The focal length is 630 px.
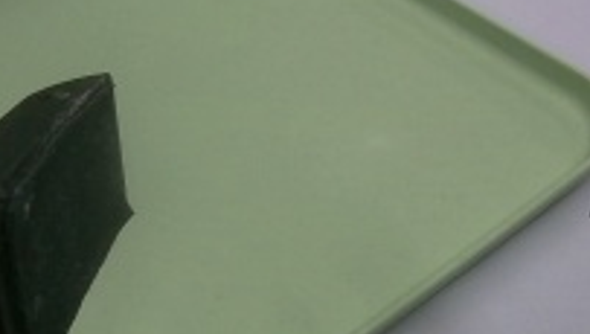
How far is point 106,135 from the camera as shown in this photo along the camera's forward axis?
0.099 m

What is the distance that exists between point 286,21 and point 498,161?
13.5 centimetres

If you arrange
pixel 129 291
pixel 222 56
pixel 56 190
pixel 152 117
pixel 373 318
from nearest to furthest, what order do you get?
pixel 56 190 < pixel 373 318 < pixel 129 291 < pixel 152 117 < pixel 222 56

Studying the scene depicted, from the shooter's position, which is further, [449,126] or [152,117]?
[152,117]

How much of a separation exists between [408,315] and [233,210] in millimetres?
76

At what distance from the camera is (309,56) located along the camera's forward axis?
29.7 centimetres

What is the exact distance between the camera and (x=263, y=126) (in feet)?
0.881

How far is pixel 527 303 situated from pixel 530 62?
11.5 centimetres

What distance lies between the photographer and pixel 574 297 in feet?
0.655

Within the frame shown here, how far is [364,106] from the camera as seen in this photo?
0.269 m

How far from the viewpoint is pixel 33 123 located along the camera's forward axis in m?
0.086

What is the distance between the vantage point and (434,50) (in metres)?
0.288

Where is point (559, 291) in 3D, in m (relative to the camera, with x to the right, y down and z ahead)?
(0.085, 0.040, 0.201)

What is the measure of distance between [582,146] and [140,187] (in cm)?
17.3

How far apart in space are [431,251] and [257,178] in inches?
2.92

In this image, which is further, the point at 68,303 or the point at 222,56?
the point at 222,56

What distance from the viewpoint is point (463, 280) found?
210 millimetres

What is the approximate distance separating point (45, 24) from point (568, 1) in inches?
10.88

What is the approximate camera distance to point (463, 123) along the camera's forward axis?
25.4 cm

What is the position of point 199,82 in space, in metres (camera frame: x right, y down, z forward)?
(-0.044, -0.039, 0.295)

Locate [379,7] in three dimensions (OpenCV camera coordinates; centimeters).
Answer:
(4.3, -8.1, 31.6)

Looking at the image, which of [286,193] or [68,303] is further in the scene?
[286,193]

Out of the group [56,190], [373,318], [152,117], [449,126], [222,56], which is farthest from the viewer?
[222,56]
